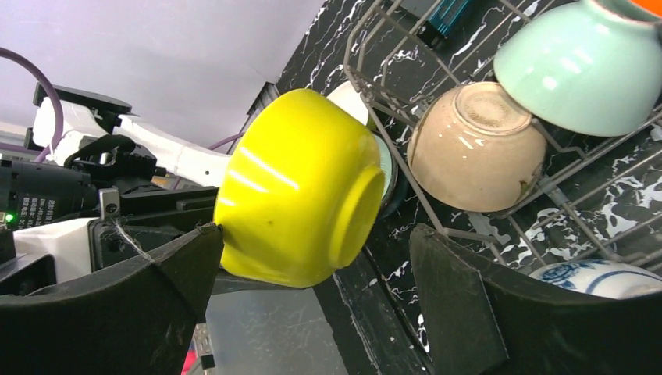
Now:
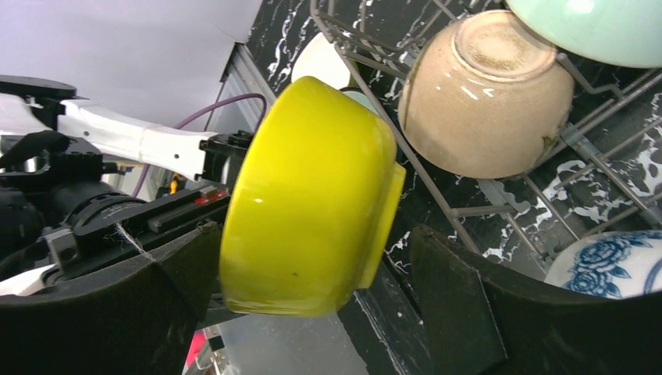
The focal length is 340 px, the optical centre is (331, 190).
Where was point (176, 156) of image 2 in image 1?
[206, 173]
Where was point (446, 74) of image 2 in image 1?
[447, 125]
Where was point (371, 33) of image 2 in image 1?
[389, 88]
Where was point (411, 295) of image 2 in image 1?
[404, 321]
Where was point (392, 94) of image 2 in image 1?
[402, 140]
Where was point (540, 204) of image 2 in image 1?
[522, 243]
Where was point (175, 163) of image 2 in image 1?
[204, 178]
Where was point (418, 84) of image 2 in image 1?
[424, 131]
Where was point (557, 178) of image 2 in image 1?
[537, 222]
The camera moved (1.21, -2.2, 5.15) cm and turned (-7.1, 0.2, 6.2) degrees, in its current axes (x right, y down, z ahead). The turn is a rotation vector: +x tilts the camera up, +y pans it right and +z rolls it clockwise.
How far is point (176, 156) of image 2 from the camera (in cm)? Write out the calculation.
Match in image 1: (206, 173)
Lens distortion: small
With the camera's turn undone = (206, 173) rotated by (7.1, -0.2, -6.2) degrees = (200, 144)
Disparity in x = 200 - 176 = 24 px
Pixels from centre = 200 - 331 = -131 px
Depth = (focal length * move right - pixels from centre * move ahead) / disparity = (340 * 1.21 - (-131) * 5.15) / 24 = (411.4 - (-674.65)) / 24 = 1086.05 / 24 = 45.3 cm
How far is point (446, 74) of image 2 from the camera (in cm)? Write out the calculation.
Match in image 1: (447, 125)
Lens distortion: small
With the camera's turn undone = (447, 125) rotated by (7.1, -0.2, -6.2) degrees = (439, 68)
Disparity in x = 439 - 446 = -7 px, too small to triangulate
Depth by eye: about 20.6 cm
